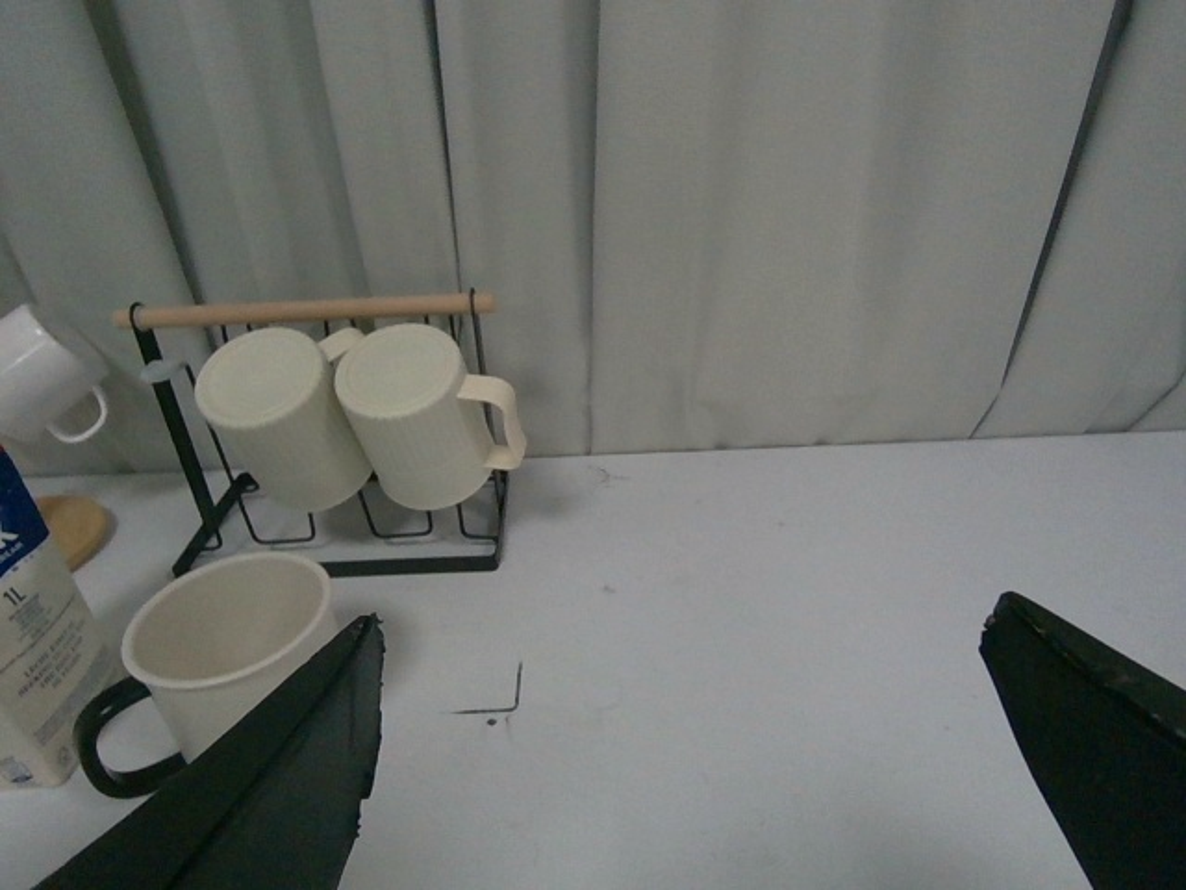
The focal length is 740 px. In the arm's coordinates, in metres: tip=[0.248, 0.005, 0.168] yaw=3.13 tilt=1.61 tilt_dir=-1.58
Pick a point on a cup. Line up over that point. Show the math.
Cup: pixel (215, 659)
Where the gripper would land: below the picture
Gap right in the picture: about -0.220 m
Gap up in the picture: about 0.220 m
Picture right, in the arm's axes = (cos(yaw), sin(yaw)) = (cos(3.13), sin(3.13)) = (-1.000, 0.012)
Picture up, in the arm's axes = (-sin(yaw), cos(yaw)) = (-0.012, -1.000)
Move = gap right * picture right + gap up * picture up = -0.220 * (-1.000, 0.012) + 0.220 * (-0.012, -1.000) = (0.217, -0.223) m
Target = tip + move = (0.248, 0.005) + (0.217, -0.223) = (0.465, -0.218) m
Length of the move = sqrt(0.217^2 + (-0.223)^2) = 0.311 m
Lined up already (within 0.02 m)? 0.311 >= 0.02, so no
